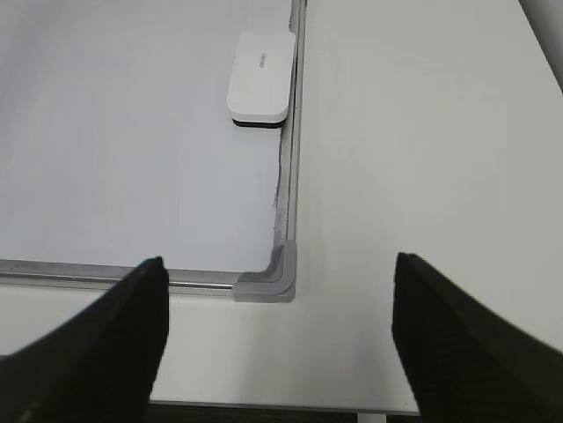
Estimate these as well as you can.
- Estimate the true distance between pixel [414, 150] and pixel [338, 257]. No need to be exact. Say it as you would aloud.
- fourteen centimetres
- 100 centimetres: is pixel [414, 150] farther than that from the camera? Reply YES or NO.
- NO
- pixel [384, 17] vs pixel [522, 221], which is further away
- pixel [384, 17]
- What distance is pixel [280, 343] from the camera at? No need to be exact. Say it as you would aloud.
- thirty-two centimetres
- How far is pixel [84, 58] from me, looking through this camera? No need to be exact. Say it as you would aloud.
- fifty centimetres
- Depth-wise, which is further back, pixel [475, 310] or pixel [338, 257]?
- pixel [338, 257]
